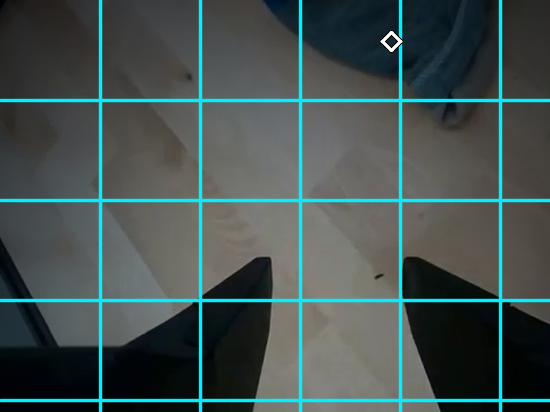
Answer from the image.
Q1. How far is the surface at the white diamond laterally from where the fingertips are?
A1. 4 cm right

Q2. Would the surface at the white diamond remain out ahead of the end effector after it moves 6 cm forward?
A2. yes

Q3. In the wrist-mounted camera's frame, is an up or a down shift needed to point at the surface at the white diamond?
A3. up

